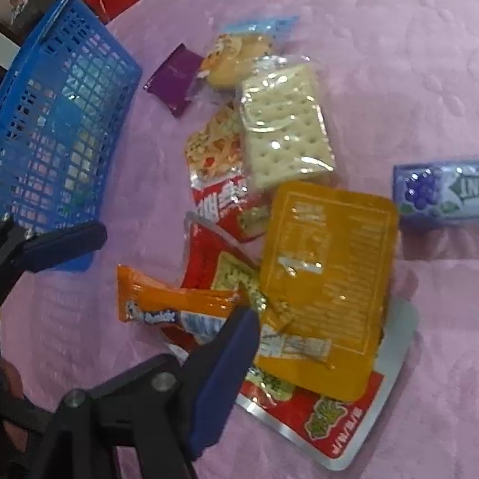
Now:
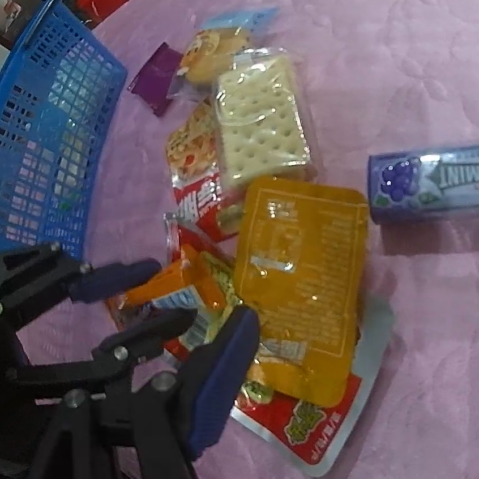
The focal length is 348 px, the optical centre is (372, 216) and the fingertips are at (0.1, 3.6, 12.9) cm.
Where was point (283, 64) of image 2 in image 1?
[308, 73]
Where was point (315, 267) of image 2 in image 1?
[342, 268]
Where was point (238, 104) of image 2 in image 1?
[263, 110]
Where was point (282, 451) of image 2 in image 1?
[302, 447]
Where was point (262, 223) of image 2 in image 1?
[290, 225]
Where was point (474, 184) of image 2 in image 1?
out of view
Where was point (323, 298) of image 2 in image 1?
[349, 298]
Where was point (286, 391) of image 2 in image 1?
[308, 387]
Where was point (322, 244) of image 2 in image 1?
[350, 247]
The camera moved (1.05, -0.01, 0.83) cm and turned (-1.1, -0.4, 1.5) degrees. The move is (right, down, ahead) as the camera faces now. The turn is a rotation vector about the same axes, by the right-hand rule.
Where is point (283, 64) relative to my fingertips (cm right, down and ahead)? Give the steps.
Match in image 1: (308, 73)
Lens distortion: too large to triangulate
Estimated depth ≈ 17.8 cm
Right of the camera ≈ -5.0 cm
Down from the camera ≈ -8.5 cm
From the fingertips = (right, down, depth) - fingertips = (-5.0, -8.5, 17.8) - (0.1, 3.6, 12.9) = (-5.1, -12.1, 4.9) cm
Between the fingers? no
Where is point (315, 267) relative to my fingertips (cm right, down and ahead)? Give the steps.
Match in image 1: (342, 268)
Lens distortion: small
Without the rotation = (342, 268) rotated by (1.1, 0.4, -1.5) degrees = (346, 262)
Parallax in x = 346 - 315 = 31 px
Pixels from centre = 346 - 372 = -26 px
Depth = (focal length * move right - pixels from centre * move ahead) / parallax = (348 * 1.05 - (-26) * 0.83) / 31 = (365.4 - (-21.58)) / 31 = 386.98 / 31 = 12.5 cm
Right of the camera = (x - centre x) * depth / focal length = (315 - 372) * 12.5 / 348 = -2.0 cm
Down from the camera = (y - centre y) * depth / focal length = (267 - 216) * 12.5 / 348 = 1.8 cm
From the fingertips = (right, down, depth) - fingertips = (-2.0, 1.8, 12.5) - (0.1, 3.6, 12.9) = (-2.1, -1.8, -0.4) cm
Between the fingers? no
